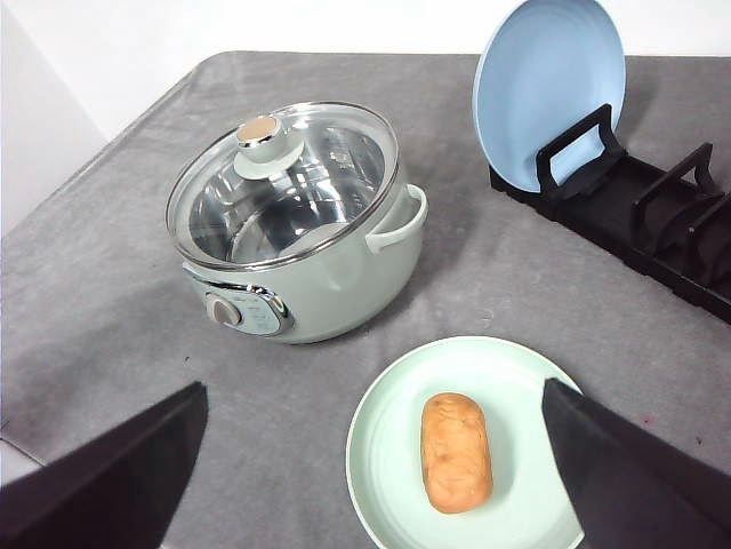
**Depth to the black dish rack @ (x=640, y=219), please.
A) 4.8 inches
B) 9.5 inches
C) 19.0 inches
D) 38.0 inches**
C

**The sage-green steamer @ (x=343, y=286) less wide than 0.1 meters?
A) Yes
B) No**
B

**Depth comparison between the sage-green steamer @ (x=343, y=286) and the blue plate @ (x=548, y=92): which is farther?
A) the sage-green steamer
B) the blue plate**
B

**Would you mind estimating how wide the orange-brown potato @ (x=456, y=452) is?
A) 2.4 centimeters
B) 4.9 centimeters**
B

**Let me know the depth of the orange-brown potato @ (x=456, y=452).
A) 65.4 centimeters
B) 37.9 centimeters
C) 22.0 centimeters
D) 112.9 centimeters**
B

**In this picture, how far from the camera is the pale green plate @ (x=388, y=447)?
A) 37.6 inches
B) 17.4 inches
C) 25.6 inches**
B

